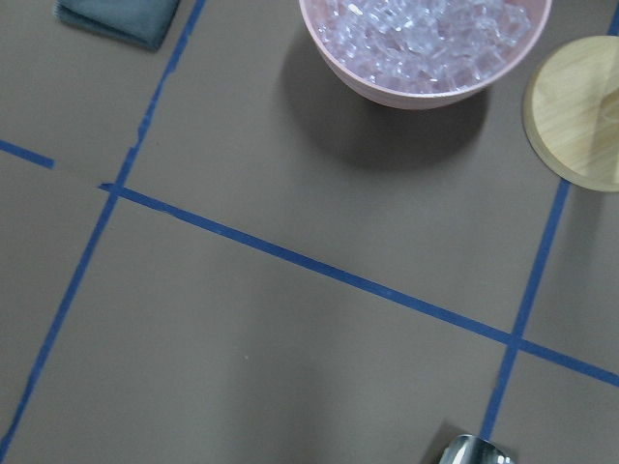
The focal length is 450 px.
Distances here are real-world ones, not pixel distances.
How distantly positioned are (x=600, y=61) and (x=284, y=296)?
371 mm

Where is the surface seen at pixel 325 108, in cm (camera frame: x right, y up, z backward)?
(1.4, 12.0, -44.1)

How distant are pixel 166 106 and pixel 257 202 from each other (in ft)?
0.450

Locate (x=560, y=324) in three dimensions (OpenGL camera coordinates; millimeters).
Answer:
(223, -84, -399)

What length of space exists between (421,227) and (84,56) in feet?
1.265

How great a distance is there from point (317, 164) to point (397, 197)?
8.2 cm

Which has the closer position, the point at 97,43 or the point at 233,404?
the point at 233,404

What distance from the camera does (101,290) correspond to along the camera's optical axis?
427mm

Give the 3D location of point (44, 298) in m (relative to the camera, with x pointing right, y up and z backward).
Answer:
(-0.256, -0.065, -0.429)

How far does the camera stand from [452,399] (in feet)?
1.296

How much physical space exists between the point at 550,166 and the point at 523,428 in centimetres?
23.7

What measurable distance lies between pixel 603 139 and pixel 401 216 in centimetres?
19.6

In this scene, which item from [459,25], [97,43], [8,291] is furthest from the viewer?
[97,43]

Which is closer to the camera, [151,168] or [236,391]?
[236,391]

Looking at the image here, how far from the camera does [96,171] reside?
0.445m

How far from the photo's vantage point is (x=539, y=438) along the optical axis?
0.386 metres

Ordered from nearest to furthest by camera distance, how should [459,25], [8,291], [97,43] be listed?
[459,25] < [8,291] < [97,43]

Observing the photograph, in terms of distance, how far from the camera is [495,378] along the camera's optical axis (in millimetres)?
396

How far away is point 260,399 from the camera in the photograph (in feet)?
1.327

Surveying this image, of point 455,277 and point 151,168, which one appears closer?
point 455,277

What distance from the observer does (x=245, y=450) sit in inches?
15.70

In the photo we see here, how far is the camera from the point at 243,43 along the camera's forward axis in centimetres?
45.7

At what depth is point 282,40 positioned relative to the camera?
0.455m
